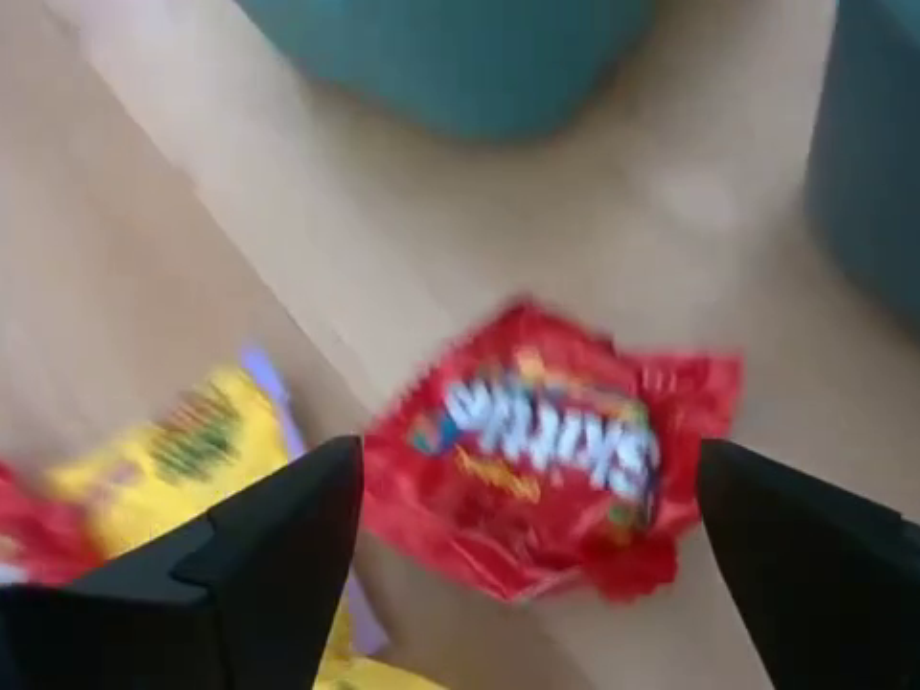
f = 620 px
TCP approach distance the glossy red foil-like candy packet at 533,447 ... 1.9 centimetres.
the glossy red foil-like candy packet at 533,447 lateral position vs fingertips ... 0.2 centimetres right.
